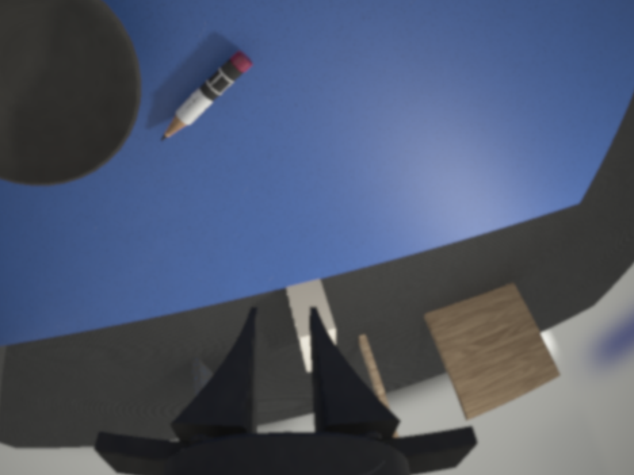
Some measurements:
Q1. What's the distance from my viewpoint to the bowl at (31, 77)? A rough figure will do.
A1. about 0.24 meters

Q2. Relative to my fingertips, how far to the side is the bowl? A rough figure will do.
A2. 0.19 meters left

Q3. Is the separation between the marker and the tool tip below 0.1 meters?
A3. nope

Q4. Along the approach axis only, how far from the fingertips to the surface at (90, 123)? A rough figure will do.
A4. about 0.19 meters

Q5. Quick one: lateral offset from the jaws to the surface at (90, 123)? A rough figure will do.
A5. 0.15 meters left

